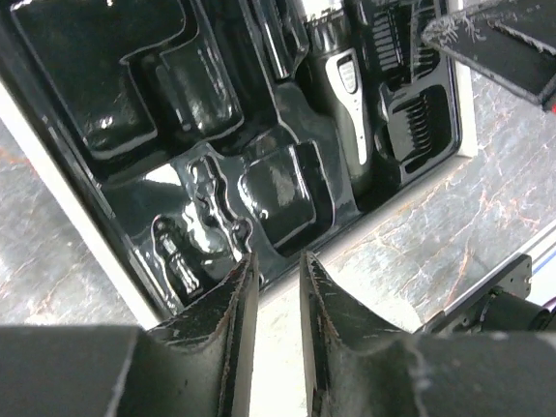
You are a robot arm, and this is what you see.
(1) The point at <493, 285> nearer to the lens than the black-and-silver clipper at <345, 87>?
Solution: No
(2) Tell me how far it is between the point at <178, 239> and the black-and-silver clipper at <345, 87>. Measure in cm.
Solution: 13.5
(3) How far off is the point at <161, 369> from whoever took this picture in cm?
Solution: 4.3
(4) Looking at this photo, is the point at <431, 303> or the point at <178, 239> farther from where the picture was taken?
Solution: point at <431, 303>
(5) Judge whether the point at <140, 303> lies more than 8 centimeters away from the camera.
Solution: Yes
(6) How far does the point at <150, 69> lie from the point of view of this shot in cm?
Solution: 18.9
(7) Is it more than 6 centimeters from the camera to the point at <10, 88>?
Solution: Yes
